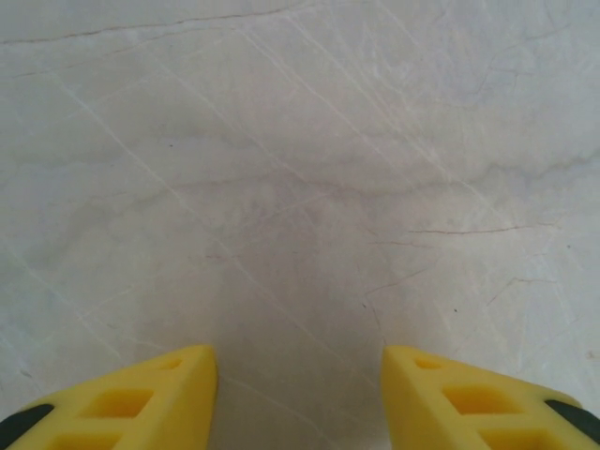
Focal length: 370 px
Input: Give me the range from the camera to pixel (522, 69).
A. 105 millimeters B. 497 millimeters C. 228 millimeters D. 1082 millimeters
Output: A.
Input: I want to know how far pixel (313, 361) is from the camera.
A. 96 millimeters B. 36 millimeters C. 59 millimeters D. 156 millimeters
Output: A.
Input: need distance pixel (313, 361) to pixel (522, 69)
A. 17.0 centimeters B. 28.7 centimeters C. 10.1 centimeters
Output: C.
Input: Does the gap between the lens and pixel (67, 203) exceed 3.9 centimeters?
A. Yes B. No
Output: A.
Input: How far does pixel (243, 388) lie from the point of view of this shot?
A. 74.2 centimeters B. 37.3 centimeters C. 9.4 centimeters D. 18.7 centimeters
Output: C.
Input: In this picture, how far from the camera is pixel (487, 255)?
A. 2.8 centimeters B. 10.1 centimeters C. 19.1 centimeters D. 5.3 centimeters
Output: B.
